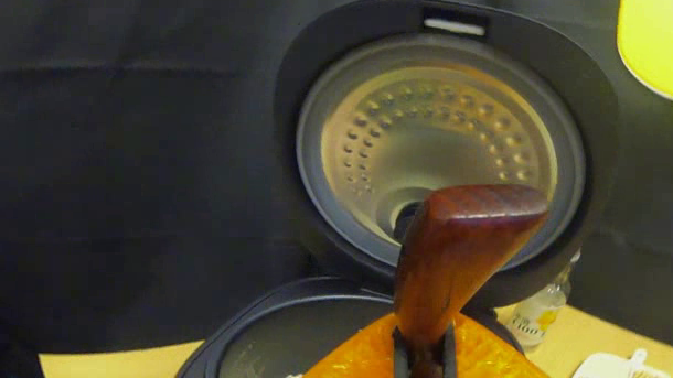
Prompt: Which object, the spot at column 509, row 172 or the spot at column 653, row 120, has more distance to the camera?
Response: the spot at column 653, row 120

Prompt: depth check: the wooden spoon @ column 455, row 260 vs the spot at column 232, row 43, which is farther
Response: the spot at column 232, row 43

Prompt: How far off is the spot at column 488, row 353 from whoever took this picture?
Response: approximately 9.7 cm

